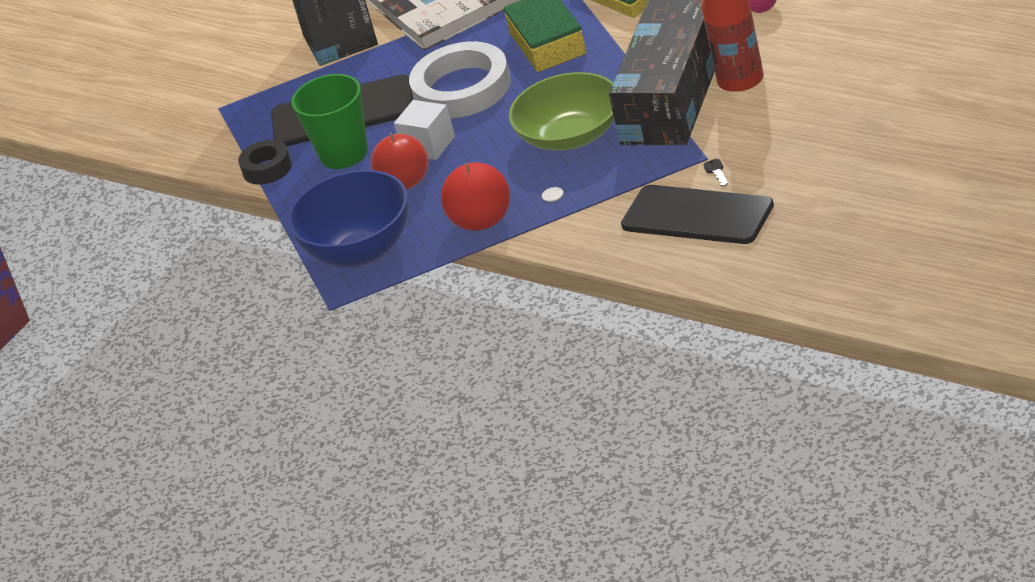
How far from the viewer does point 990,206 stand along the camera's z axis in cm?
298.0

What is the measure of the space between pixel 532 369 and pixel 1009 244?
1383 mm

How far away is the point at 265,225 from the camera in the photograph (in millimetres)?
4627

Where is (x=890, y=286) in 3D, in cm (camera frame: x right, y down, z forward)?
(35.7, -0.4, 291.8)

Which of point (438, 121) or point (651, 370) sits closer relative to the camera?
point (438, 121)

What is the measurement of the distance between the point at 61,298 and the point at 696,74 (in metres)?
1.67

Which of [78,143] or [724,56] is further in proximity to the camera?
[78,143]

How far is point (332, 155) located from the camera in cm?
324.8

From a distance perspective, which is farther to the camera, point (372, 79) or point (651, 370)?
point (651, 370)

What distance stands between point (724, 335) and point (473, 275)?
0.42m

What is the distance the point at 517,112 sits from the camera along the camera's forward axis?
3226 millimetres

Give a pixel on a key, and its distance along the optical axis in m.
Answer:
(716, 170), 3.117 m

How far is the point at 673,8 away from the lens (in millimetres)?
3242

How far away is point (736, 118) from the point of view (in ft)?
10.44

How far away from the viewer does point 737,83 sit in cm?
321.3

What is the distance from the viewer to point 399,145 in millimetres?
3176

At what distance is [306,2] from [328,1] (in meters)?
0.03

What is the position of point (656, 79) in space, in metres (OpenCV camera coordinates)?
(0.143, -0.218, 3.146)
